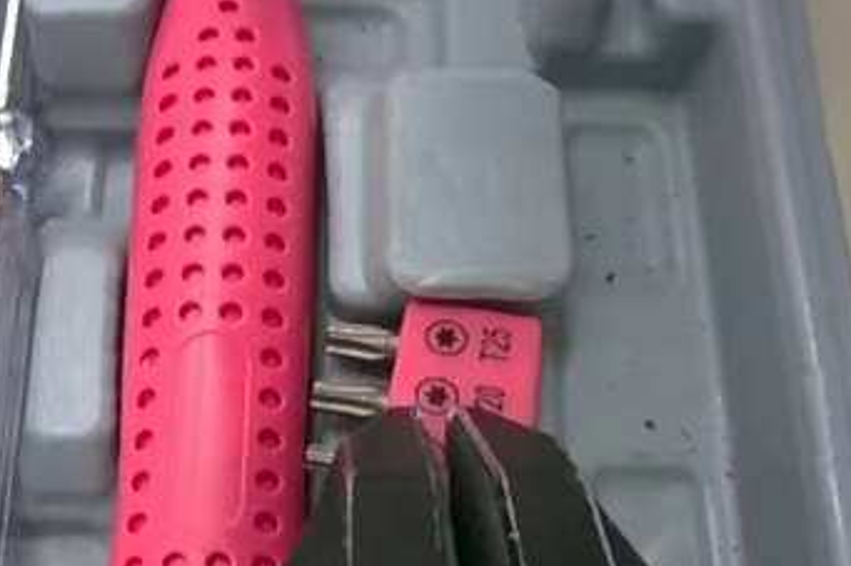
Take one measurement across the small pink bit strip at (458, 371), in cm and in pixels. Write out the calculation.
Actual size ≈ 1.7 cm
Edge pixels: (393, 368), (540, 376)
Size in the image = √((540 − 393)² + (376 − 368)²) = 147 px
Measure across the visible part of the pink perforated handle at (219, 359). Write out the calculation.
Actual size ≈ 2.2 cm
Edge pixels: (122, 351), (308, 368)
Size in the image = √((308 − 122)² + (368 − 351)²) = 187 px
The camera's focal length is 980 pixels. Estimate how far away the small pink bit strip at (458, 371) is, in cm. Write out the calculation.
Depth = focal length × actual size ÷ size in the image = 980 × 1.7 ÷ 147 = 11.3 cm
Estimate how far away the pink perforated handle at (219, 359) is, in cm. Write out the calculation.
Depth = focal length × actual size ÷ size in the image = 980 × 2.2 ÷ 187 = 11.5 cm
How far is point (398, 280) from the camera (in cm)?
11.6
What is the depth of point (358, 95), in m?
0.129
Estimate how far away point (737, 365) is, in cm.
12.4
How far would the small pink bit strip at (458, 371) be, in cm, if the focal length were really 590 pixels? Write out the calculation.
Depth = focal length × actual size ÷ size in the image = 590 × 1.7 ÷ 147 = 6.8 cm
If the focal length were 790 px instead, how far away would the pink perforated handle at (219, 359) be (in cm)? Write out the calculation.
Depth = focal length × actual size ÷ size in the image = 790 × 2.2 ÷ 187 = 9.3 cm
